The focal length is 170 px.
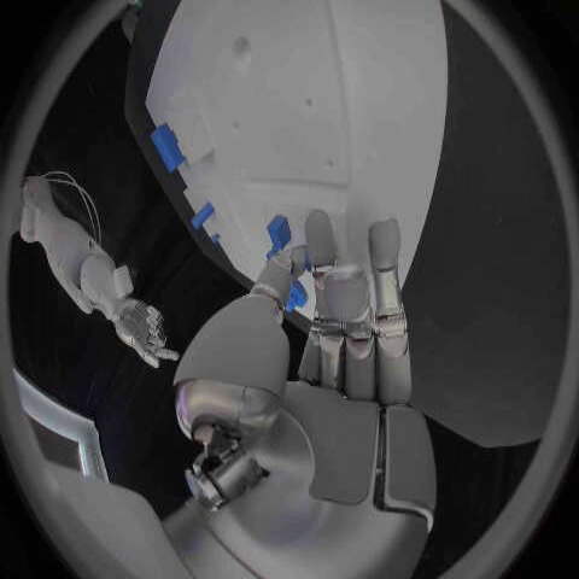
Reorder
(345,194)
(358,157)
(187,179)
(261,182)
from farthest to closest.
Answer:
(187,179), (261,182), (345,194), (358,157)

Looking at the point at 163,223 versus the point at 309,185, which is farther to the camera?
the point at 163,223

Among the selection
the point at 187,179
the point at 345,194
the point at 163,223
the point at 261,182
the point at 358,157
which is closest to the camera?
the point at 358,157

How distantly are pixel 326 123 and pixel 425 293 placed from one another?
0.124 metres

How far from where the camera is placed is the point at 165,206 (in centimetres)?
94.7

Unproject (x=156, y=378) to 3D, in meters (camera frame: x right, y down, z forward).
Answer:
(-0.956, 0.500, 0.836)

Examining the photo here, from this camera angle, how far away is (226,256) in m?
0.445

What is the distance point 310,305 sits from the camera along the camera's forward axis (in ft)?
0.841

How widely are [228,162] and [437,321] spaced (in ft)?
0.803

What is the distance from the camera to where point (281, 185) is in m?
0.127

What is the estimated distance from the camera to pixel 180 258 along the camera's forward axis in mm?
1233

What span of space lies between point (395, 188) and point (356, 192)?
0.083 ft

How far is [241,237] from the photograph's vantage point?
25.4 cm

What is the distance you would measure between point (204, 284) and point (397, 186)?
132.9cm

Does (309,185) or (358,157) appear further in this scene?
(309,185)

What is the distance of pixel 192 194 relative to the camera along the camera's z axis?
0.794ft

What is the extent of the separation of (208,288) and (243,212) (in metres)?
1.111

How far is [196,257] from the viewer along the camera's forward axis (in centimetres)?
130.1

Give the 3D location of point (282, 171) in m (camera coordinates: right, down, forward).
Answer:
(-0.007, -0.069, 0.107)

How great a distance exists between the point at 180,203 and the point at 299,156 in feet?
1.610

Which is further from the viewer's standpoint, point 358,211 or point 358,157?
point 358,211

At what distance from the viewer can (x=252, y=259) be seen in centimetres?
29.6

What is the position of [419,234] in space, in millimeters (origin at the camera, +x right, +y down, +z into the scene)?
(78, -27, 79)
